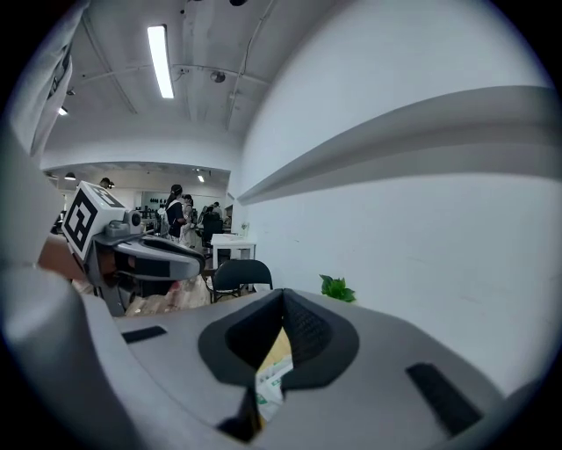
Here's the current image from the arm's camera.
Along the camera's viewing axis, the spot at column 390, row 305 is 37.2 cm out.
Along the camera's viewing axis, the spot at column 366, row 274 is 48.5 cm out.
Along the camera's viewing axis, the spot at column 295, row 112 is 77.6 cm out.
